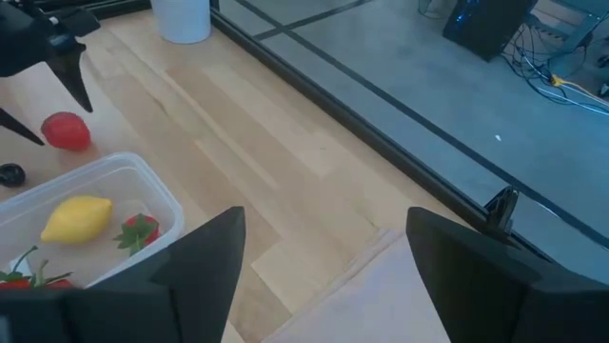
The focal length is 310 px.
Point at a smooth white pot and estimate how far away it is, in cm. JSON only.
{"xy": [183, 14], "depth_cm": 51.9}
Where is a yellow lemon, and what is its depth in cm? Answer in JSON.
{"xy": [79, 219], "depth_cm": 28.9}
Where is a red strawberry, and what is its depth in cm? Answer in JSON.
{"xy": [64, 129], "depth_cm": 35.5}
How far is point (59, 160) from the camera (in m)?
0.372
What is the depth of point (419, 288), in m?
0.336
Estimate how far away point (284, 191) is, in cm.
39.2
